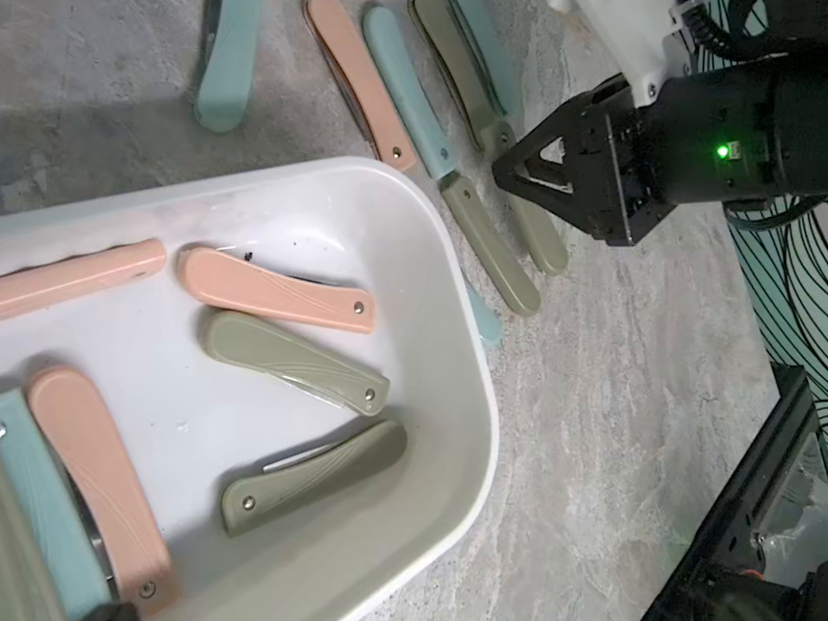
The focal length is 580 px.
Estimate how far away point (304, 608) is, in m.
0.23
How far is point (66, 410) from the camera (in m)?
0.22
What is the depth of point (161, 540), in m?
0.23
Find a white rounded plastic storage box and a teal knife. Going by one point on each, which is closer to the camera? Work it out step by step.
White rounded plastic storage box: at (330, 219), depth: about 29.8 cm
Teal knife: at (388, 50), depth: about 34.3 cm
Depths: 29.8 < 34.3
Answer: white rounded plastic storage box
